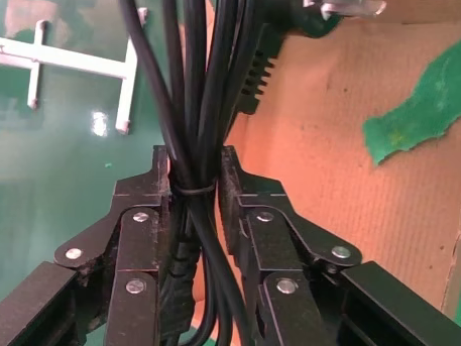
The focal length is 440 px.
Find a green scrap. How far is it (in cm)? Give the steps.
Location: (424, 103)
Endpoints: (416, 86), (451, 125)
Size in pixels = √((451 - 416)² + (125 - 86)²) = 52 px
Real size ≈ 3.1 cm
Distance from the camera = focal length × real size / size in pixels = 440 × 3.1 / 52 = 26.2 cm
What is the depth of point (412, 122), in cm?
27.1
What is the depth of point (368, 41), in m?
0.291
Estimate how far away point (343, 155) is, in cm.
30.4
